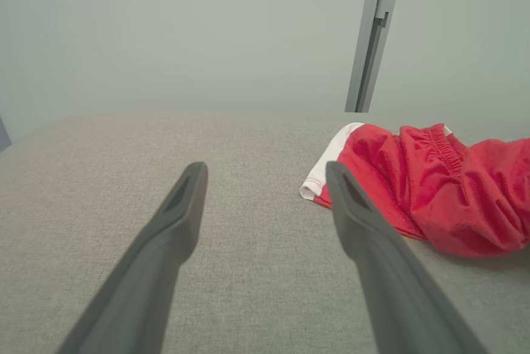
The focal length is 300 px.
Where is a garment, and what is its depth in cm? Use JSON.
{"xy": [480, 198], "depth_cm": 21.4}
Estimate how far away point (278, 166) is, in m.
0.329
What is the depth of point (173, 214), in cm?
7.8
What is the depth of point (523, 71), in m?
0.765
